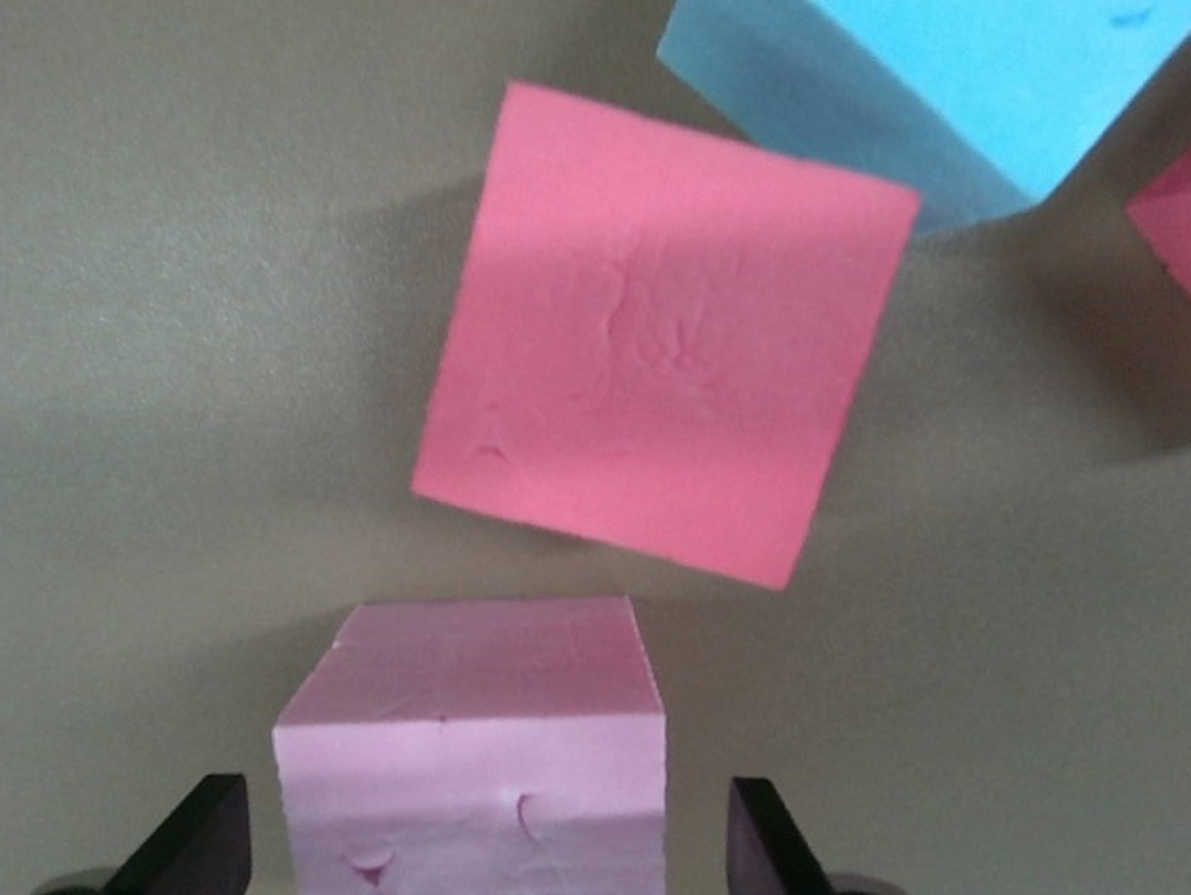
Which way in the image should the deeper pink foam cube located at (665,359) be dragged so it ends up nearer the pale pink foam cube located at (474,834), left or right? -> Left.
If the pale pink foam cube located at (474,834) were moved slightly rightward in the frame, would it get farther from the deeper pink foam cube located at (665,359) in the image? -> No.
